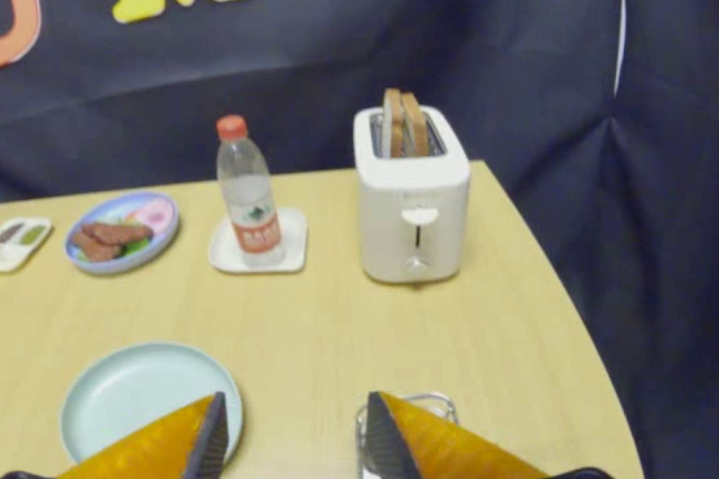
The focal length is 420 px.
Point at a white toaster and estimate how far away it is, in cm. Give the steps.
Pixel: (413, 189)
Edges: (358, 194), (468, 194)
Apparent size = 468 - 358 = 110 px
Real size ≈ 11.7 cm
Distance from the camera = focal length × real size / apparent size = 420 × 11.7 / 110 = 44.7 cm
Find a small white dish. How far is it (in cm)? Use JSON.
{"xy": [228, 260], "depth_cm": 58.3}
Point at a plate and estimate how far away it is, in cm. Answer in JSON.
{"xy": [147, 208], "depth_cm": 70.5}
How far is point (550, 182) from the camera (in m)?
0.84
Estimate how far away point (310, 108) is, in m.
0.80
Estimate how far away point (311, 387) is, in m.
0.40
